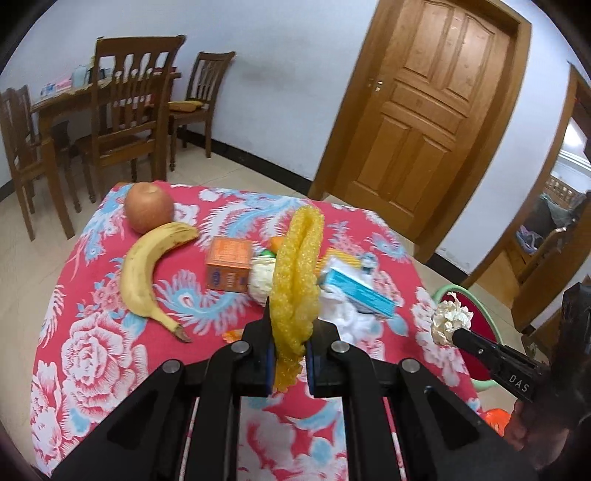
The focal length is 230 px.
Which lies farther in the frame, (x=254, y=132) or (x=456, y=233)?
(x=254, y=132)

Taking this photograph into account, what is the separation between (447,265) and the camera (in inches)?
52.83

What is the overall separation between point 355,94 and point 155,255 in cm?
137.7

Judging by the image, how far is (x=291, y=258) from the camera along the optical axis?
99 millimetres

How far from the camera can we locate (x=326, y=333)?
8.5 cm

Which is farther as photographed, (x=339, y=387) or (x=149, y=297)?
(x=149, y=297)

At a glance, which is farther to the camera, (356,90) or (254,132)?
(254,132)

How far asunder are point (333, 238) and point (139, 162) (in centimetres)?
181.0

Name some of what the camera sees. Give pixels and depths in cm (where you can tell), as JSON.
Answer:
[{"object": "yellow foam fruit net", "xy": [296, 281]}, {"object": "banana", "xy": [144, 270], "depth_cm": 20.2}]

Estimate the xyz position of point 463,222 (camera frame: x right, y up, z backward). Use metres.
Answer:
(1.090, 0.145, -1.158)

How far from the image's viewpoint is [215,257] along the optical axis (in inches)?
8.87

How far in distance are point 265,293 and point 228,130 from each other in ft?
5.955

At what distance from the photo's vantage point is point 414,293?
1.109ft

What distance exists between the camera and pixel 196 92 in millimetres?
1435

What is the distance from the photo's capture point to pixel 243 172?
5.538ft

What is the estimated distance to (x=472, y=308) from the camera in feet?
1.337

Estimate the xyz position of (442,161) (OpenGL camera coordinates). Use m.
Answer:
(1.002, 0.569, -1.222)

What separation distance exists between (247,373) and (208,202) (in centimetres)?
34.5
